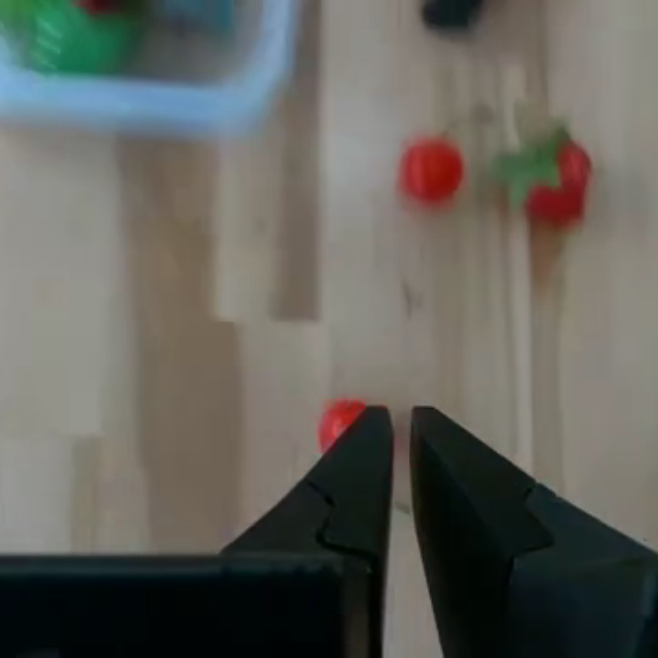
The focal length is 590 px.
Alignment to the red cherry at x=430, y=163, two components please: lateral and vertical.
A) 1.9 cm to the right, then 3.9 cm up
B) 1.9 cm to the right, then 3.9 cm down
A)

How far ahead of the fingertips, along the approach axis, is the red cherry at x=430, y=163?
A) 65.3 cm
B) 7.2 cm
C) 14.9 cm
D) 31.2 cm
C)

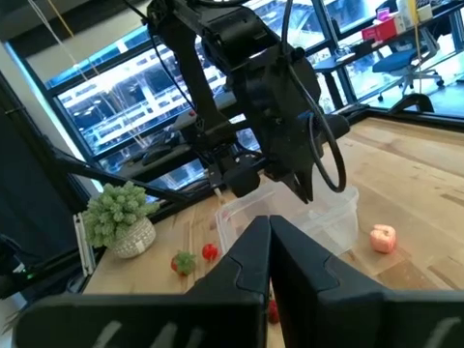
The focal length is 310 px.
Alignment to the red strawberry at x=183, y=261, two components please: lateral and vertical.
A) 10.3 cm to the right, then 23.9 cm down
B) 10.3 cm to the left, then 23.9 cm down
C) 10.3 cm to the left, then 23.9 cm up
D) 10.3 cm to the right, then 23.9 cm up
B)

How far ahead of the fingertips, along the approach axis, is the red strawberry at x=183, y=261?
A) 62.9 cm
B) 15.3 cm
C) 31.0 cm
C)

